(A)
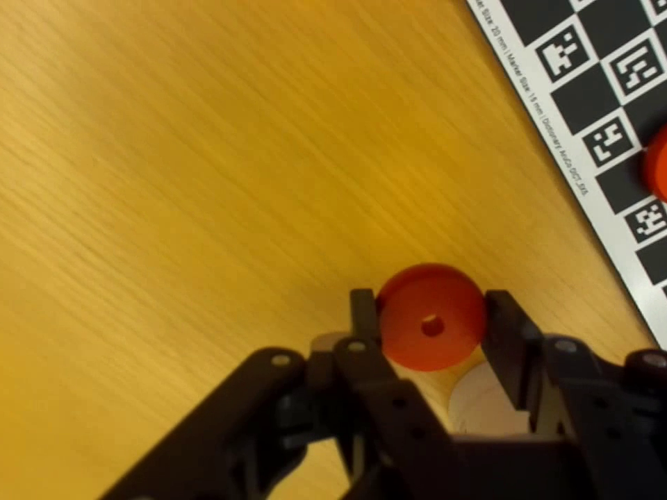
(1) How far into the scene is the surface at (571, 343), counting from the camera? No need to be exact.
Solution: 13 cm.
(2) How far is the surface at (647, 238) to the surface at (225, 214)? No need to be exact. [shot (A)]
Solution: 18 cm.
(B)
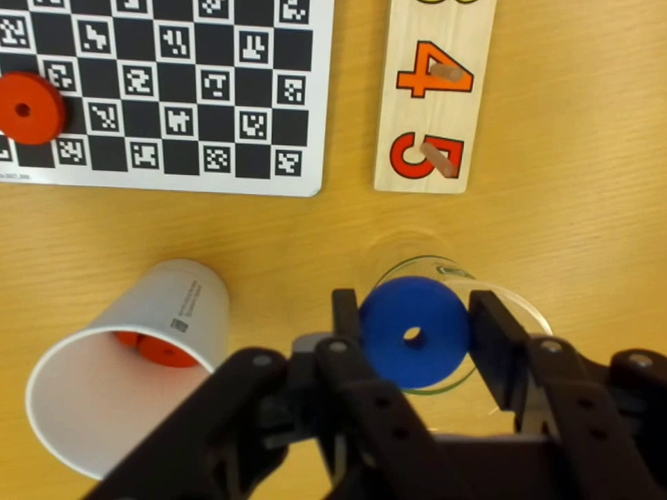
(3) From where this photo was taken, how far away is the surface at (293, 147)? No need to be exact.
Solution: 29 cm.
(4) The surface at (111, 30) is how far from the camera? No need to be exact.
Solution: 25 cm.
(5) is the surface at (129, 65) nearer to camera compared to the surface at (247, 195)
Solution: Yep.
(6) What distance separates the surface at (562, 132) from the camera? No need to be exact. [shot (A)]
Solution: 20 cm.
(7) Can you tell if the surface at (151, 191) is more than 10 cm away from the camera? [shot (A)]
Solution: Yep.
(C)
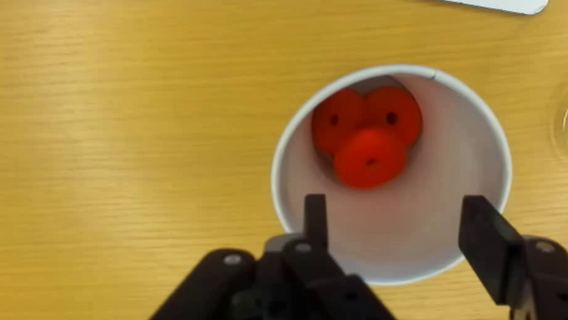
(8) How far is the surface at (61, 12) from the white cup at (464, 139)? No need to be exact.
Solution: 23 cm.
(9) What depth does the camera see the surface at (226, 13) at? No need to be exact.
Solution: 26 cm.
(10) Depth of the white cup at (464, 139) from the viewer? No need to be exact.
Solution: 19 cm.
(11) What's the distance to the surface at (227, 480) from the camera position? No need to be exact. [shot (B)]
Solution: 10 cm.
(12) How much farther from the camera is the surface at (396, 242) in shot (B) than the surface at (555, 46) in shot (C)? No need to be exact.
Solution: 7 cm.
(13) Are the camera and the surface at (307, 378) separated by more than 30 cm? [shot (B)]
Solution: Nope.
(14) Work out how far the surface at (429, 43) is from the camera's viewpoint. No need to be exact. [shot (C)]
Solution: 25 cm.
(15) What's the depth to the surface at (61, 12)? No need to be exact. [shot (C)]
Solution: 26 cm.
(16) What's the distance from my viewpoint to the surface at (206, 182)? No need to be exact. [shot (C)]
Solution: 29 cm.
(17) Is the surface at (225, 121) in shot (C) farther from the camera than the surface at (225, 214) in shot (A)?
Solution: Yep.
